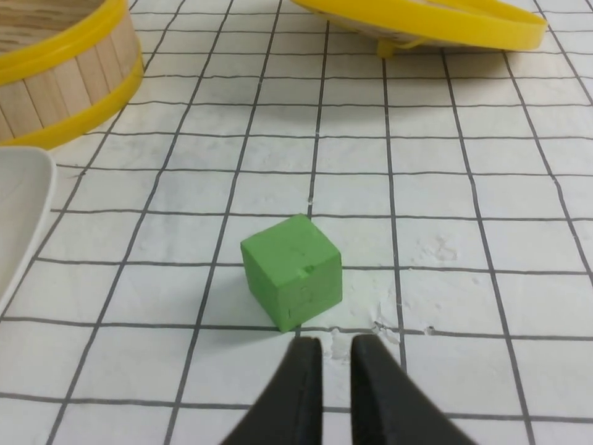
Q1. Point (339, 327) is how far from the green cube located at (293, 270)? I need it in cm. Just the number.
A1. 4.1

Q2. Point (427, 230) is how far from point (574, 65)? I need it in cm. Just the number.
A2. 22.7

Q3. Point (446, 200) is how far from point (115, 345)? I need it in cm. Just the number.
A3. 19.6

